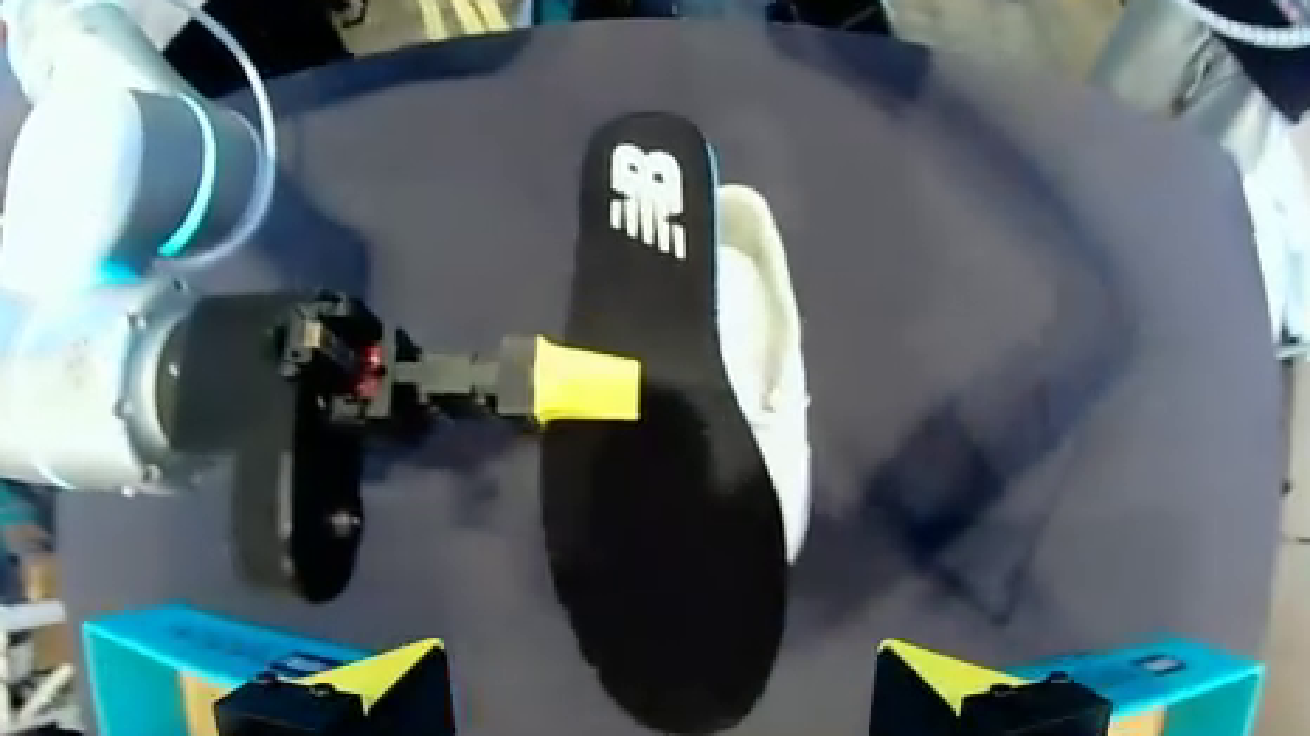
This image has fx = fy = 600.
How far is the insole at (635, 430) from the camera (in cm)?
21.7
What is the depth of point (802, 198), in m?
0.496
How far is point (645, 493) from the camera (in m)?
0.211
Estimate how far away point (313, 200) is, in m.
0.515
